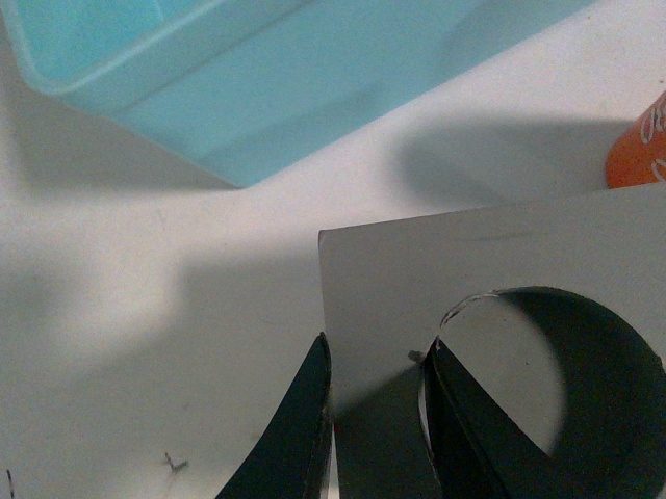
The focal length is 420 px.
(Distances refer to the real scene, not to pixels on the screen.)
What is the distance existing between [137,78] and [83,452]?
17.1 centimetres

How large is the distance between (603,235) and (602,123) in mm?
107

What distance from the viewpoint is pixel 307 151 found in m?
0.186

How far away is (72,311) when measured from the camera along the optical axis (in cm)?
20.1

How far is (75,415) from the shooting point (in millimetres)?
192

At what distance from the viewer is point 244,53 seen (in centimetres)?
11.6

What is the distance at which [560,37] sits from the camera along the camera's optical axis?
178 millimetres

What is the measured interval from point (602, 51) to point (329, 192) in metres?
0.130

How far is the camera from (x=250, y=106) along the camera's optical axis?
13.9cm

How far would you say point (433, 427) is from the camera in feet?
0.286

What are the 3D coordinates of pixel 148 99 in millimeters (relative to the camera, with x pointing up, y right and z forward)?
(44, -52, 116)

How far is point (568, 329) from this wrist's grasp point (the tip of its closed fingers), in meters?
0.049

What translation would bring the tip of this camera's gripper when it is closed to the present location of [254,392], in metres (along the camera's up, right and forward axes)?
(-0.037, -0.043, 0.076)

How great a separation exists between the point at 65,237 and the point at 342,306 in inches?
7.07

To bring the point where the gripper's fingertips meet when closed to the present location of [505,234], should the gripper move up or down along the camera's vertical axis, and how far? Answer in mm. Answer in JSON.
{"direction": "up", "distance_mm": 26}

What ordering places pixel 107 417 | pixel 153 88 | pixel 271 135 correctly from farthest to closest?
pixel 107 417, pixel 271 135, pixel 153 88

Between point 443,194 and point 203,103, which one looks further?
point 443,194

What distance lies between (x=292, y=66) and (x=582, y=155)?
0.408 feet

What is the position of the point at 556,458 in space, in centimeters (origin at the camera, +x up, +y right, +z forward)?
(-5.0, 5.4, 10.0)

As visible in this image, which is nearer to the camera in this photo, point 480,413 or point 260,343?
point 480,413

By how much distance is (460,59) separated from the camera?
17.4 centimetres

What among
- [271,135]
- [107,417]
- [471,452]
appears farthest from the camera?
[107,417]

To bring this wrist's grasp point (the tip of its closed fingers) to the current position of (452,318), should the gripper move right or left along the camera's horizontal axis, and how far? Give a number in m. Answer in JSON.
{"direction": "right", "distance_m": 0.020}

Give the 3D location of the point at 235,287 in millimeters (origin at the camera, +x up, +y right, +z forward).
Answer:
(-14, -44, 187)

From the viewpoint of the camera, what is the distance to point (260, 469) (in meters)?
0.062

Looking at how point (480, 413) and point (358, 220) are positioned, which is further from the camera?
point (358, 220)

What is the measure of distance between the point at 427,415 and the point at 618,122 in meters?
0.154
